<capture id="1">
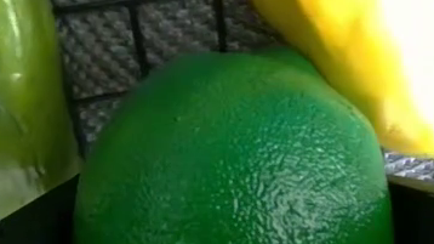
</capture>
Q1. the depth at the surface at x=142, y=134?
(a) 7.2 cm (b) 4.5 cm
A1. (a)

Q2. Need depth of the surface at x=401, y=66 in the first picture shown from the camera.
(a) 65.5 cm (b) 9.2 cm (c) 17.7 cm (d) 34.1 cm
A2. (b)

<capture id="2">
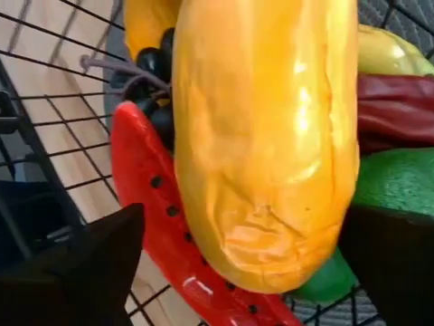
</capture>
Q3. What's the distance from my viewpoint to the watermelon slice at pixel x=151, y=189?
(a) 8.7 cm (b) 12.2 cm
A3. (b)

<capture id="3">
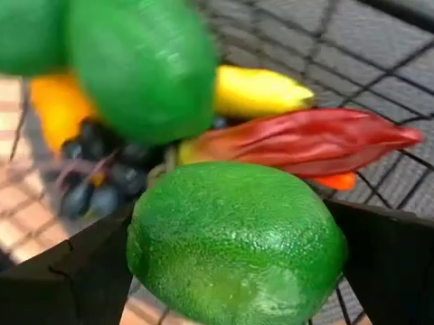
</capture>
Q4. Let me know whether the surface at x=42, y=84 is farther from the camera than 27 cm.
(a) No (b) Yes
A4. (a)

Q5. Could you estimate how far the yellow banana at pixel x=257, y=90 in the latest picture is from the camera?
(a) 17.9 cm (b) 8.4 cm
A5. (a)

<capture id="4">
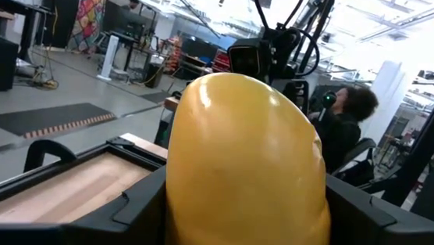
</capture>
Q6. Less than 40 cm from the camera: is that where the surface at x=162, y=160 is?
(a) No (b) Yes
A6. (a)

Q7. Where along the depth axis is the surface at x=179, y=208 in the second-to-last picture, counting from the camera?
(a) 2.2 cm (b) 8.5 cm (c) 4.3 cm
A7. (b)

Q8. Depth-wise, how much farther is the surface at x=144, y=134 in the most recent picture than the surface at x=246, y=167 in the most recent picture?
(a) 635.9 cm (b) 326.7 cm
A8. (b)

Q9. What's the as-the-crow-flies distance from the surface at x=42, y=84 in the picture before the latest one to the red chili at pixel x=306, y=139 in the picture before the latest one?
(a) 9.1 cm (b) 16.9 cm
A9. (b)

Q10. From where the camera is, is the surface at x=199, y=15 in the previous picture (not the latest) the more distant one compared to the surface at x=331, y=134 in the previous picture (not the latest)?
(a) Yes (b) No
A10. (b)

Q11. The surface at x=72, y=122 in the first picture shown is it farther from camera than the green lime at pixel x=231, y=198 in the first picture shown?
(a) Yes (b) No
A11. (a)

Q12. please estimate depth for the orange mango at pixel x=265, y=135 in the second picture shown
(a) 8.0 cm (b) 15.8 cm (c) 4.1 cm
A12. (a)

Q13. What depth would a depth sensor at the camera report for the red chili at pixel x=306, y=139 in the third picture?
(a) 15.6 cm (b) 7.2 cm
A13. (a)

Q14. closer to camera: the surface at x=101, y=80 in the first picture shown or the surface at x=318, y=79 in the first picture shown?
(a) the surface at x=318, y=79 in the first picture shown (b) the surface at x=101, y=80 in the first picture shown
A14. (a)

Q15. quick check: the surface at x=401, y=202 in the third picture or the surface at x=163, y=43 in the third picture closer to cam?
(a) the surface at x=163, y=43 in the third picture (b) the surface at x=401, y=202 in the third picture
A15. (a)

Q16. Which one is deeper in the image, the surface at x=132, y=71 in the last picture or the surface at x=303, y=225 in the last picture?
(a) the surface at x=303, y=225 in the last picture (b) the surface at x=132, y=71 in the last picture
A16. (b)

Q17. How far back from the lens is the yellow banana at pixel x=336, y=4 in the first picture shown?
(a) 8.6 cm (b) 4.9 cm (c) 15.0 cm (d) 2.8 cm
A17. (a)

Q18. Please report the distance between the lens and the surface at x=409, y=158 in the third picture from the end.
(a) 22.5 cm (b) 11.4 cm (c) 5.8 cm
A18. (b)

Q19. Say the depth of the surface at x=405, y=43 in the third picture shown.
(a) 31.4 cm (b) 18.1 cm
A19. (b)

